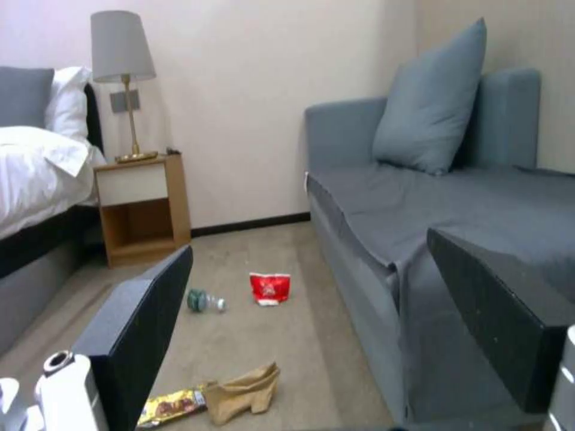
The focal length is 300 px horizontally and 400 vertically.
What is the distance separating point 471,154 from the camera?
1243 millimetres

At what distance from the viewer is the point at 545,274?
1.619 ft

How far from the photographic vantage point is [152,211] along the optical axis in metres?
1.913

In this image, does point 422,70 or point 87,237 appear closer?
point 422,70

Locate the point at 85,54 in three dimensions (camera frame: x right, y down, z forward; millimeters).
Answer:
(-1231, -724, 1796)

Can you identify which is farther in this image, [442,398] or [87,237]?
[87,237]

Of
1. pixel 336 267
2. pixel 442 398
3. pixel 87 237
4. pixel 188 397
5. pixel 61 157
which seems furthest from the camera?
pixel 87 237

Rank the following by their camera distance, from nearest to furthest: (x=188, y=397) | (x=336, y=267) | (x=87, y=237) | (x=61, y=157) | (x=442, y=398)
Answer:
(x=442, y=398), (x=188, y=397), (x=336, y=267), (x=61, y=157), (x=87, y=237)

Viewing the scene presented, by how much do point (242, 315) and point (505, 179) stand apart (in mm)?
963

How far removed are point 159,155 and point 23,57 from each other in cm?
94.0

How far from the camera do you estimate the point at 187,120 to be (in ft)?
6.230

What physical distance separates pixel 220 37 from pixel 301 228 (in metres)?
1.035

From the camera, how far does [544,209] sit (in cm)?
67.8

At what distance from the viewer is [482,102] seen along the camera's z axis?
3.827 feet

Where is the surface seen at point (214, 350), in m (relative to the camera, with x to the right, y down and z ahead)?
(-0.232, 0.332, 0.942)

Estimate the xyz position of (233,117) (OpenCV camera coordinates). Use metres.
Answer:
(-0.343, -0.458, 1.916)

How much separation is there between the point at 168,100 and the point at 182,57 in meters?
0.220

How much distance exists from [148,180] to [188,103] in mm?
493

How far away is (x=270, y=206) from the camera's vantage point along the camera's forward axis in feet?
6.646

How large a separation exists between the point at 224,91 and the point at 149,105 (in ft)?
1.573

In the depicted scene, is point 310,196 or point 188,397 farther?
point 310,196

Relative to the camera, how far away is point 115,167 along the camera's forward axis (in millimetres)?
1581

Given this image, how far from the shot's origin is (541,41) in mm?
1066
